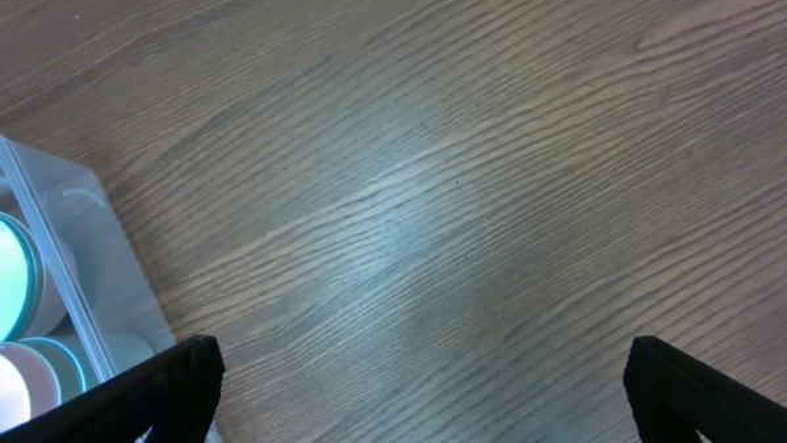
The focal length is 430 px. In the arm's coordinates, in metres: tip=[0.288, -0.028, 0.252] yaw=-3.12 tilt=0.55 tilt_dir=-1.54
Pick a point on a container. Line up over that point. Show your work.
Container: at (79, 233)
Going straight down, the gripper lands at: (420, 283)
Offset right in the picture ≈ -0.250 m
Offset up in the picture ≈ 0.037 m
Picture right, in the arm's axes = (cos(yaw), sin(yaw)) = (cos(-3.12), sin(-3.12)) = (-1.000, -0.022)
Picture up, in the arm's axes = (-sin(yaw), cos(yaw)) = (0.022, -1.000)
Move = offset right × picture right + offset up × picture up = -0.250 × (-1.000, -0.022) + 0.037 × (0.022, -1.000) = (0.251, -0.032) m
Target = tip + move = (0.288, -0.028) + (0.251, -0.032) = (0.539, -0.060) m
Length of the move = √(0.251² + (-0.032)²) = 0.253 m
Lined up before moving (within 0.02 m)? 0.253 ≥ 0.02, so no
